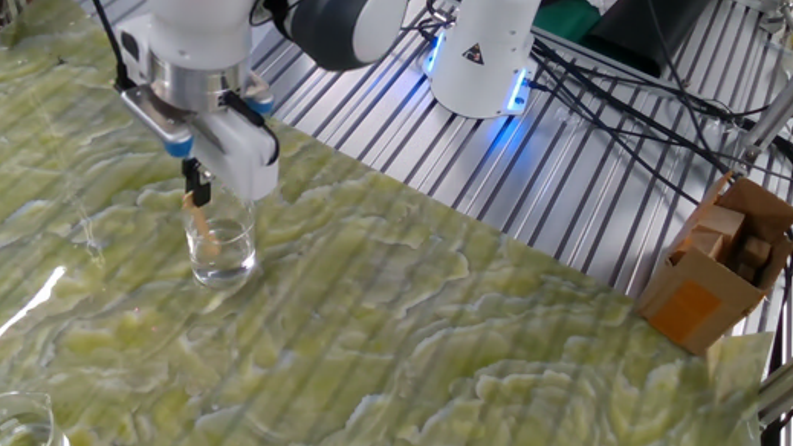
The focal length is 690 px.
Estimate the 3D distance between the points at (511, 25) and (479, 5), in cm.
5.5
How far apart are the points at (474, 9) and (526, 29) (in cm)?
8.5
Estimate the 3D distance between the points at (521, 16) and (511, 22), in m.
0.017
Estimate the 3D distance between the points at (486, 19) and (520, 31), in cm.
5.6
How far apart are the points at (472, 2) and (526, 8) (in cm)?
7.7
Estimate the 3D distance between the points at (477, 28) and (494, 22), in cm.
3.0
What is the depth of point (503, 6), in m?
0.968
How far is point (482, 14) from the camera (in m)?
0.992
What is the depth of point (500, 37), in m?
1.010
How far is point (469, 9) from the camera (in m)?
1.007
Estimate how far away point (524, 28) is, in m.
1.010
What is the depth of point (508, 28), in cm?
99.6
